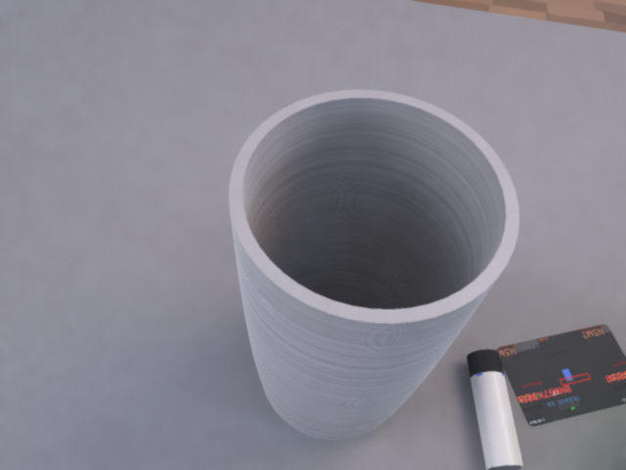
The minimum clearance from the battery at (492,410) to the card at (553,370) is 0.8 cm.
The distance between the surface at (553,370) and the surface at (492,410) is 6.6 cm.
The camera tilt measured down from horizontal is 57 degrees.
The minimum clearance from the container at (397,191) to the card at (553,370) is 6.4 cm.
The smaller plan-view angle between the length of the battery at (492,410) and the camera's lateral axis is 89 degrees.
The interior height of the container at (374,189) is 18.1 cm.
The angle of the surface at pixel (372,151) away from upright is 0 degrees.
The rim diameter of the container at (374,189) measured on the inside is 9.9 cm.
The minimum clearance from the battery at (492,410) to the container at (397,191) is 3.9 cm.
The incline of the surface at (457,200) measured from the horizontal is 90 degrees.
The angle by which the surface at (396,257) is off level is 87 degrees.
